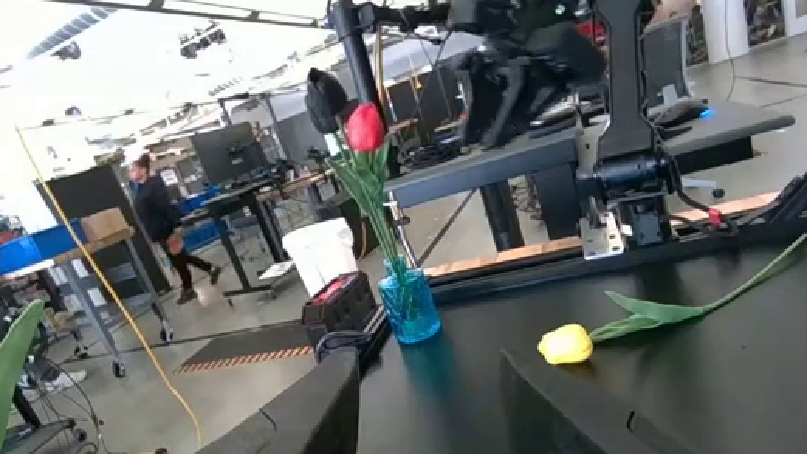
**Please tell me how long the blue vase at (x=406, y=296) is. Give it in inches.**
approximately 3.9 in

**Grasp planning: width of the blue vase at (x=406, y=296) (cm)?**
approximately 6.0 cm

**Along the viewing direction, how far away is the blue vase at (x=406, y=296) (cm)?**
approximately 63.8 cm

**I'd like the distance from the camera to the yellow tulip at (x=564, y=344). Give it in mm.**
approximately 479 mm

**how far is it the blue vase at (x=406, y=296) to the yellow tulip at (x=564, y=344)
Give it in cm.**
approximately 21.9 cm

